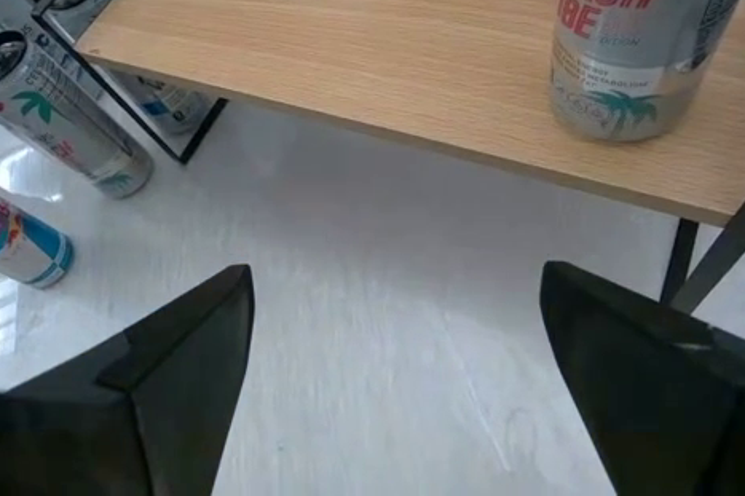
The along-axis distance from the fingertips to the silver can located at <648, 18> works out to 77 millimetres.
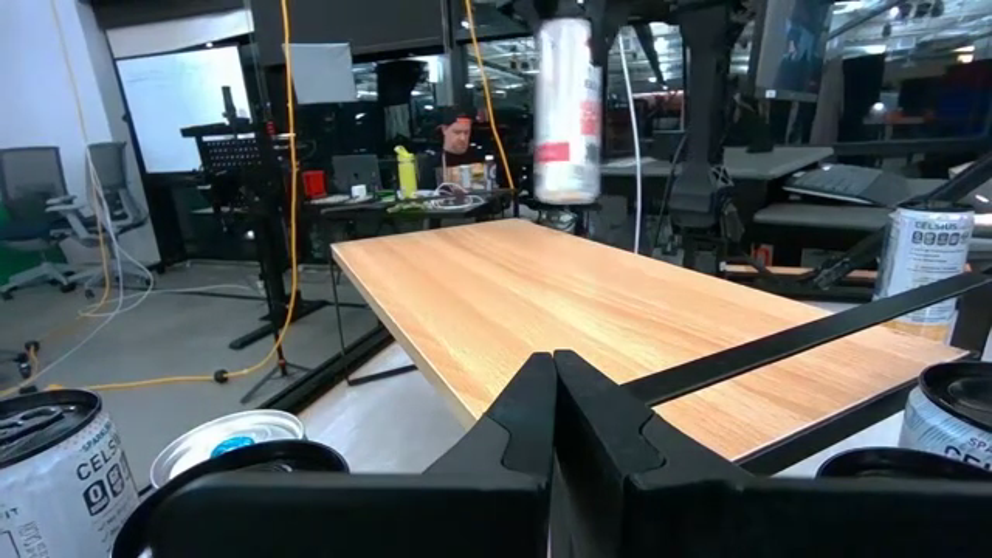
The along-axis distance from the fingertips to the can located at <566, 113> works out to 356 millimetres.
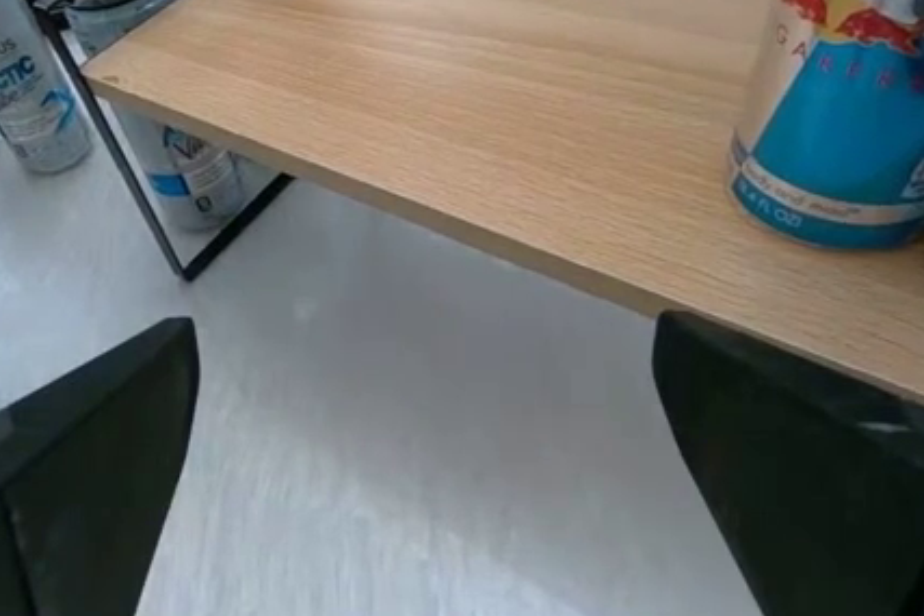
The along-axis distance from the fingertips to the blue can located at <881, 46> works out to 59 millimetres.
